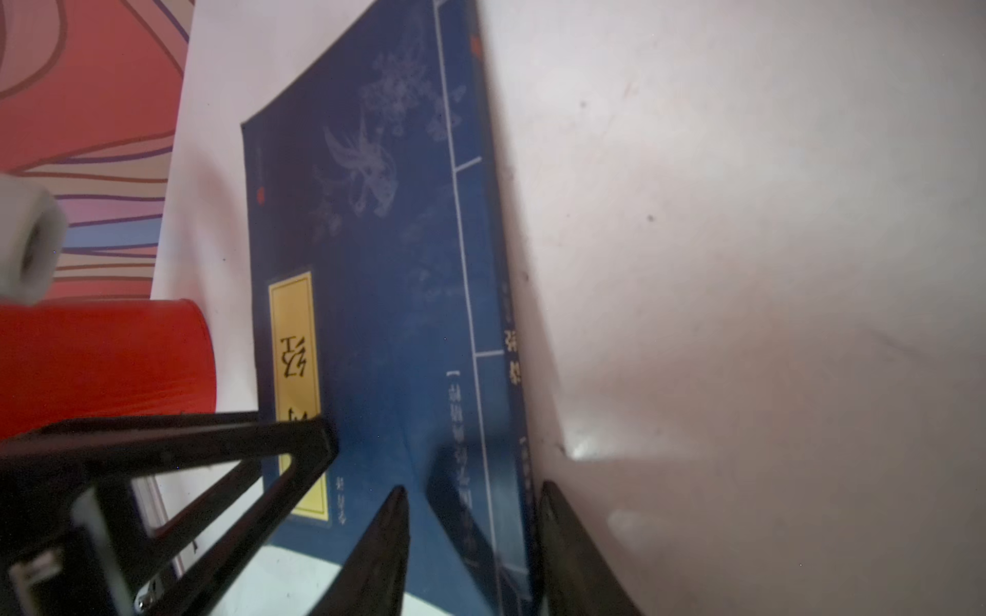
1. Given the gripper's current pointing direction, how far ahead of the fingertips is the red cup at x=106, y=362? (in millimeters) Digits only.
93
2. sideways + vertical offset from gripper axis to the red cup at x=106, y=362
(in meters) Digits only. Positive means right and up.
-0.207, -0.023
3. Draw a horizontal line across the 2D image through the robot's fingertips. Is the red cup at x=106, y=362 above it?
yes
